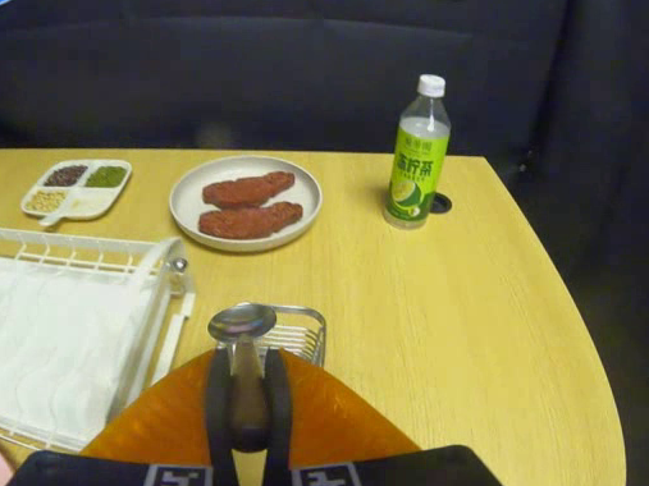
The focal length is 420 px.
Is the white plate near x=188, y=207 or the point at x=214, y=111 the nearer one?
the white plate near x=188, y=207
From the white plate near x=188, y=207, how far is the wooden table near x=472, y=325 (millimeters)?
~388mm
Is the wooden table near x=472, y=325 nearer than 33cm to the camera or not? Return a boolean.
false
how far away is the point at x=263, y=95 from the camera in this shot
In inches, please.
~26.8in
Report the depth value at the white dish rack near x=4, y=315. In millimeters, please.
~347mm
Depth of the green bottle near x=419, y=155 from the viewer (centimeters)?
~46.3cm
